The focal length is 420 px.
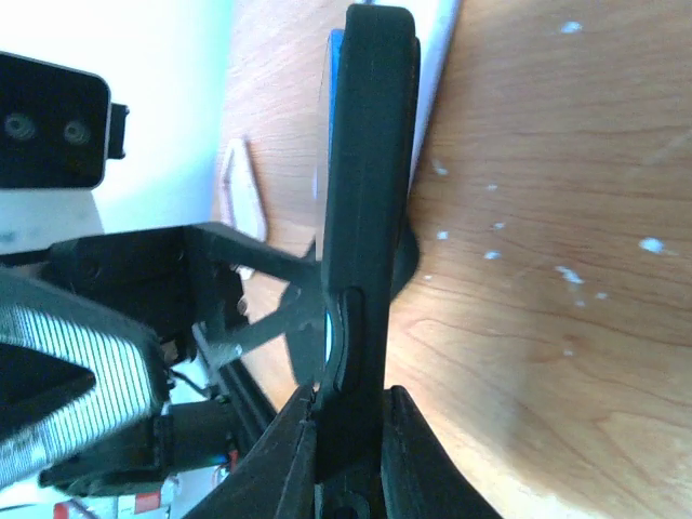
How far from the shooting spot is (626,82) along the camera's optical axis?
0.415ft

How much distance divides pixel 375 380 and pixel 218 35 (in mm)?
680

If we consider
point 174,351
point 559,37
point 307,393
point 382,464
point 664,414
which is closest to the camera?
point 382,464

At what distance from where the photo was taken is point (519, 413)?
0.503 ft

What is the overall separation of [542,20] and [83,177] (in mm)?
180

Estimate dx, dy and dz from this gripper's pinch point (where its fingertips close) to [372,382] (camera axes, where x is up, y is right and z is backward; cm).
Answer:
(1.1, 0.3, 2.4)

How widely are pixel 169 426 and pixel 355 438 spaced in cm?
36.9

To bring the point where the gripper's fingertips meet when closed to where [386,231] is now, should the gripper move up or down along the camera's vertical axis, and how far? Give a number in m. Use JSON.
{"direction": "up", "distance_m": 0.037}

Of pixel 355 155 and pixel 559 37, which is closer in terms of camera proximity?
pixel 355 155

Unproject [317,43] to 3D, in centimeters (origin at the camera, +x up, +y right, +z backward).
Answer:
(16.1, -2.1, -31.6)

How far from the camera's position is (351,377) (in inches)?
2.81

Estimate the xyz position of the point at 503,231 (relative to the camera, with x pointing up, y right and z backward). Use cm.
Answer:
(1.0, 6.1, -16.4)

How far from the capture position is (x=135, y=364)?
85 mm

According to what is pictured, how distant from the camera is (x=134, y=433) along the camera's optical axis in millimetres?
348

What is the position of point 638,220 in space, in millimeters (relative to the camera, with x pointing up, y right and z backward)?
(11, 85, -122)

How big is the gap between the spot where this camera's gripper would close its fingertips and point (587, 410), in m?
0.09

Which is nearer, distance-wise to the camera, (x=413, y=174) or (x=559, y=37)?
(x=559, y=37)

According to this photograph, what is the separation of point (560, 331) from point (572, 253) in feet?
0.09

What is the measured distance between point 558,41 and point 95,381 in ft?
0.57

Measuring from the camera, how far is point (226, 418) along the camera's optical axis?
0.40 meters

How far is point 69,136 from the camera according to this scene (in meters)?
0.15

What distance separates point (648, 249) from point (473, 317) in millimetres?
70

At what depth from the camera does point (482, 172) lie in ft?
0.57

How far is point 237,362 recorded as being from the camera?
441 mm

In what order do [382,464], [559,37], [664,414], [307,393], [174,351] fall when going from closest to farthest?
[382,464]
[307,393]
[664,414]
[559,37]
[174,351]

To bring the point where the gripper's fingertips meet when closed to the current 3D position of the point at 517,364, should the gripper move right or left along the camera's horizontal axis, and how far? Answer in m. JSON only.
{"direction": "right", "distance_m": 0.062}

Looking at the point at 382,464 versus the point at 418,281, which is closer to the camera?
the point at 382,464
